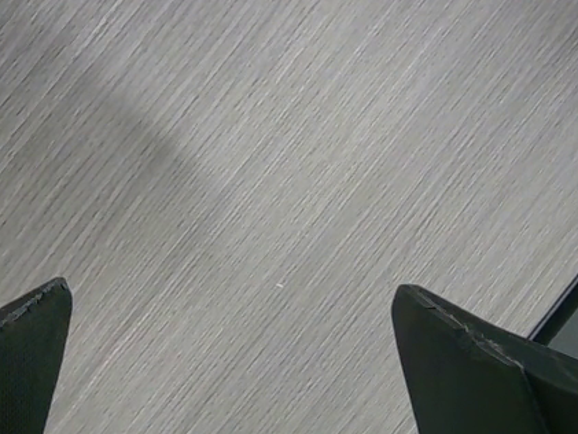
**Find the depth of pixel column 312, row 337.**
0.316 m

**what is distance of pixel column 40, row 37 to the camera**
0.231 m

**What's the distance from my viewpoint to pixel column 499, row 151?**
0.337 m

**Which one is closer to the lens, pixel column 555, row 311 or pixel column 51, row 371, in this image?**
pixel column 51, row 371

**Checking: how far is pixel column 154, row 209 from my camera right now?**
0.265 m

